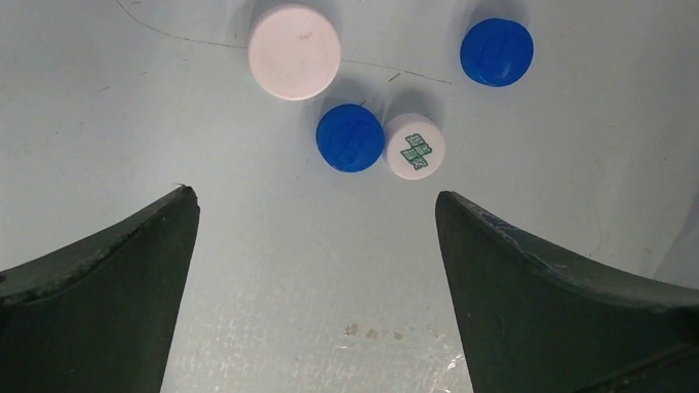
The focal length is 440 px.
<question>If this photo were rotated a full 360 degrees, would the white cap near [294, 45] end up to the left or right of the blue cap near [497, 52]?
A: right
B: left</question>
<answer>B: left</answer>
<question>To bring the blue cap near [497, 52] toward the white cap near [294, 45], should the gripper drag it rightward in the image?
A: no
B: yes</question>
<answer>A: no</answer>
